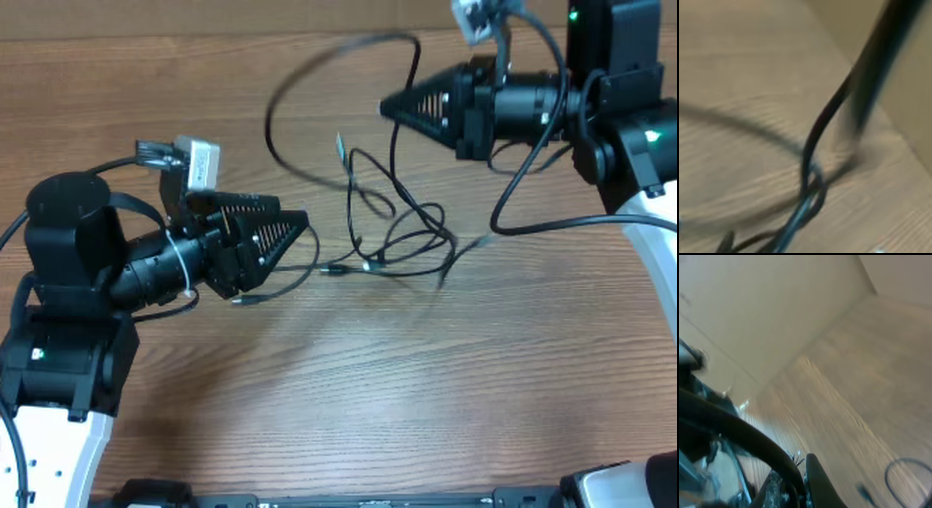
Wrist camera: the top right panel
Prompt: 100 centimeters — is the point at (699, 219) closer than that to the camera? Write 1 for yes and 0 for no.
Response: 1

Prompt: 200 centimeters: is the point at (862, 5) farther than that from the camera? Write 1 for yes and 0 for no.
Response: 0

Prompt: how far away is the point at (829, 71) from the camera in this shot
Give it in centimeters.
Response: It's about 97 centimeters away.

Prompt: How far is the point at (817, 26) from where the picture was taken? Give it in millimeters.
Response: The camera is 1057 millimeters from the point at (817, 26).

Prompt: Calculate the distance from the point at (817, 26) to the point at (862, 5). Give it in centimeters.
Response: Around 11 centimeters.

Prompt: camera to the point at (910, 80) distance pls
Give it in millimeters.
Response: 993 millimeters.

